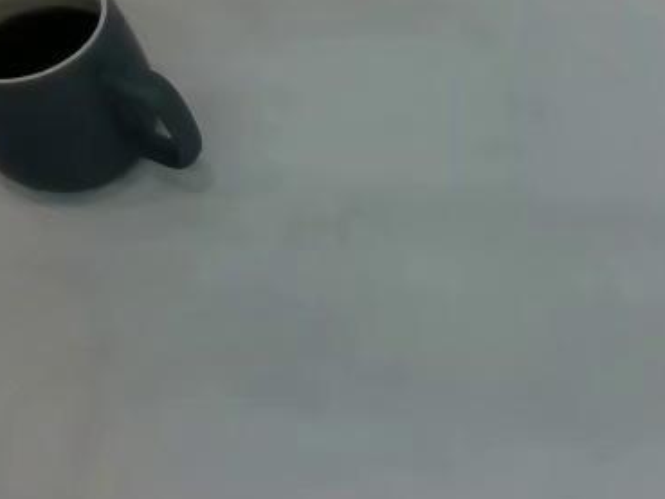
- Of the spot at x=622, y=391 and the spot at x=447, y=114, which one is farther from the camera?
- The spot at x=447, y=114
- Does the cup located at x=53, y=116 lie beyond 300 mm of the camera?
- Yes
- How far from the camera would you say the spot at x=446, y=26 is (mm)?
- 618 mm
- What distance is the spot at x=566, y=467 from the camera at (mm)?
- 480 mm
- distance from camera to the spot at x=141, y=344 (mm)?
- 526 mm
- Give me the range from the camera to the spot at x=400, y=269. Measure in mm.
- 539 mm
- Quick one: depth of the spot at x=393, y=498 (mm)?
- 478 mm
